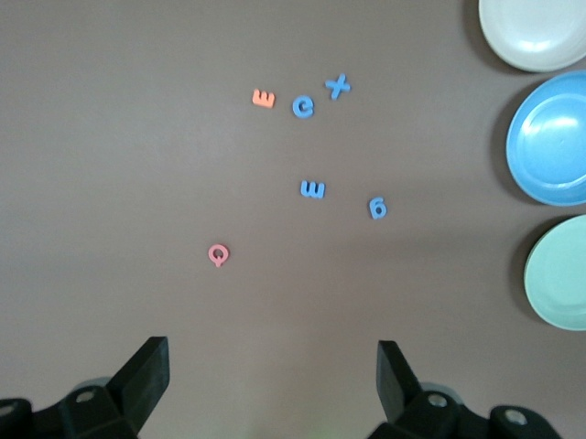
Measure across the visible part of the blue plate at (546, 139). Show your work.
Actual span ≈ 18.3 cm
Edge pixels: (546, 81), (546, 203)
Apparent span = 203 - 81 = 122 px
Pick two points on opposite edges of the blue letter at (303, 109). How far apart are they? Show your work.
Actual span ≈ 3.5 cm
Edge pixels: (303, 95), (303, 118)
Apparent span = 118 - 95 = 23 px
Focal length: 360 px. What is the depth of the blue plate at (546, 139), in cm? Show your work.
Distance = focal length · actual span / apparent span = 360 · 18.3 / 122 = 54.0 cm
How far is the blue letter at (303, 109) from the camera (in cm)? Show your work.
Distance = focal length · actual span / apparent span = 360 · 3.5 / 23 = 54.8 cm
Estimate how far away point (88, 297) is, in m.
0.62
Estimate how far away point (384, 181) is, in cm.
57.5
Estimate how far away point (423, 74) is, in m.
0.54
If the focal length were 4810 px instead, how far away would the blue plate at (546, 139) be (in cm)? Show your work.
Distance = focal length · actual span / apparent span = 4810 · 18.3 / 122 = 721.5 cm
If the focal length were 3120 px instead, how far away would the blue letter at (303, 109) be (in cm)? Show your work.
Distance = focal length · actual span / apparent span = 3120 · 3.5 / 23 = 474.8 cm
